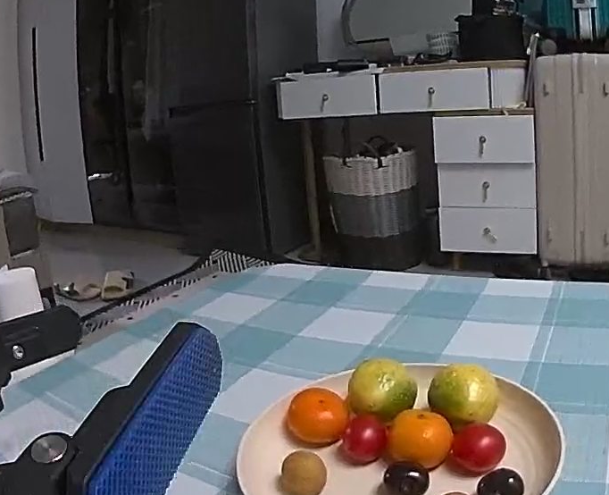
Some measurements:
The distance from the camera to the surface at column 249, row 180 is 224 centimeters.
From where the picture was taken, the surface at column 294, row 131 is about 236 centimeters away.
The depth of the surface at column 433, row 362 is 46 centimeters.
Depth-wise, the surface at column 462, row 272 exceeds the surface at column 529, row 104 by 29 centimeters.
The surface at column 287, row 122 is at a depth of 232 centimeters.
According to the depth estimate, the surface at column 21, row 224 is 161 centimeters from the camera.
